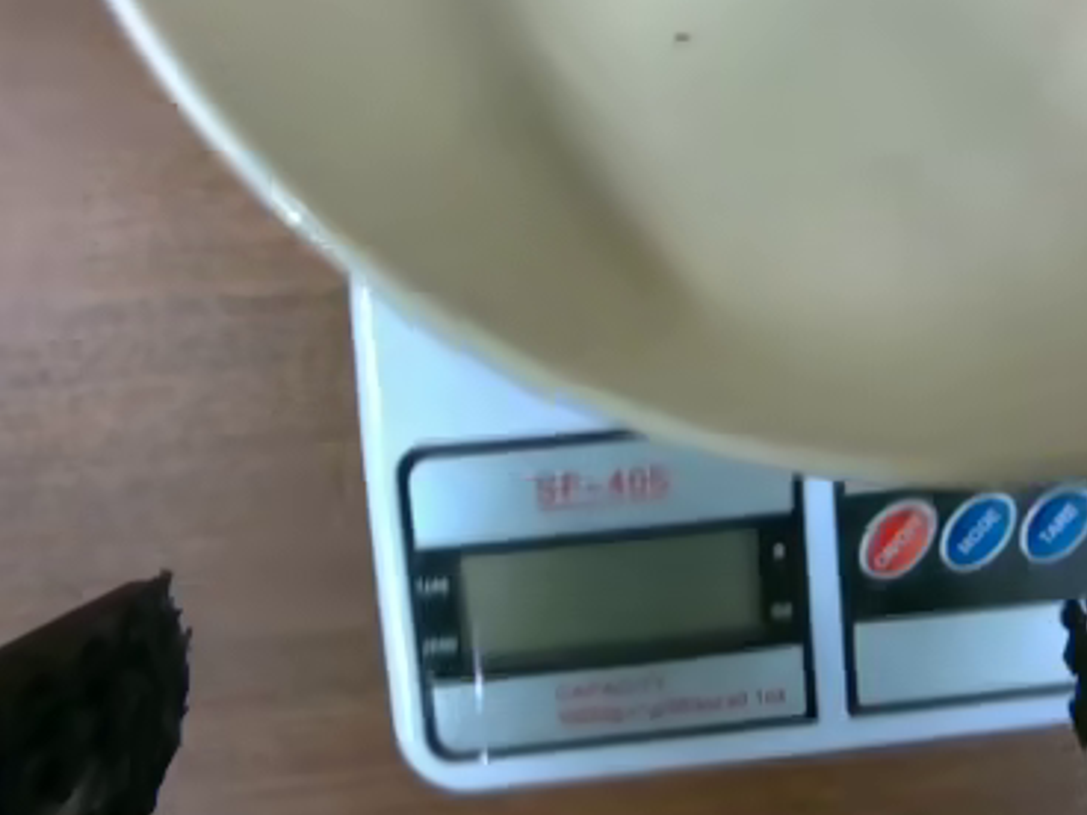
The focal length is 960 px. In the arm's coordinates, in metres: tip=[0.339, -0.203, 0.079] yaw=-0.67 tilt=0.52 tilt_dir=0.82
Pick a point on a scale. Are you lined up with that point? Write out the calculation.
Scale: at (671, 609)
Where the gripper would land: (629, 530)
Error right in the picture ≈ 0.008 m
Error up in the picture ≈ -0.014 m
Picture right, in the arm's axes = (cos(yaw), sin(yaw)) = (cos(-0.67), sin(-0.67)) = (0.784, -0.621)
Picture up, in the arm's axes = (-sin(yaw), cos(yaw)) = (0.621, 0.784)
Move = error right × picture right + error up × picture up = 0.008 × (0.784, -0.621) + (-0.014) × (0.621, 0.784) = (-0.002, -0.016) m
Target = tip + move = (0.339, -0.203) + (-0.002, -0.016) = (0.337, -0.219) m
Distance to move = √((-0.002)² + (-0.016)²) = 0.016 m
Lined up (within 0.02 m)? 0.016 < 0.02, so yes
